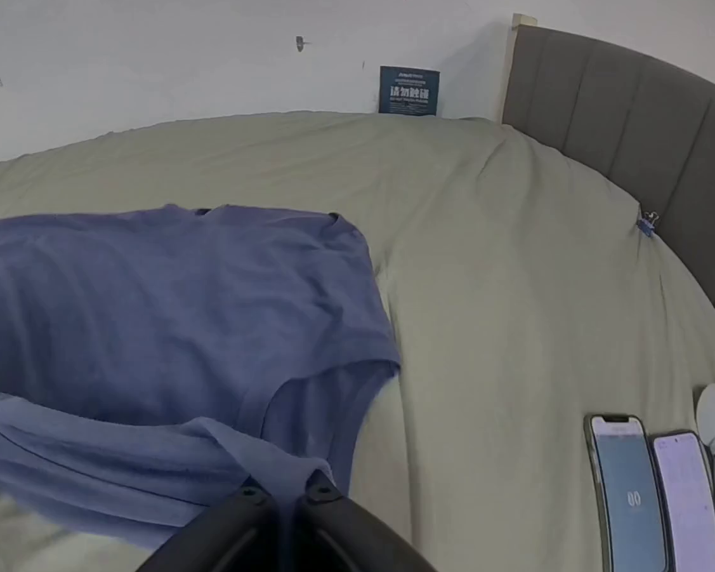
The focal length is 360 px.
<question>which one closer to camera, the point at (217,341) or the point at (151,172)? Answer in a sentence.</question>
<answer>The point at (217,341) and the point at (151,172) differ in depth, and the closer of them is the point at (217,341).</answer>
<question>What's the depth of the point at (200,211) in this frame? Answer in a sentence.</question>
<answer>Looking through the camera, the point at (200,211) is about 0.400 m away.</answer>
<question>Need to know the nearer one: the point at (263,246) or the point at (242,408). Answer in a sentence.</question>
<answer>Of the point at (263,246) and the point at (242,408), the one in front from the camera's view is the point at (242,408).</answer>
<question>The point at (144,315) — depth? Answer in a sentence.</question>
<answer>Seen from the camera, the point at (144,315) lies at a depth of 0.275 m.</answer>
<question>So is the point at (64,390) further from the camera than 0.09 m, would you say? (Y/N)</question>
<answer>Y</answer>
<question>What's the as-the-crow-flies distance from the point at (64,390) to the point at (144,315)? Answer in a sentence.</question>
<answer>The distance from the point at (64,390) to the point at (144,315) is 0.097 m.</answer>
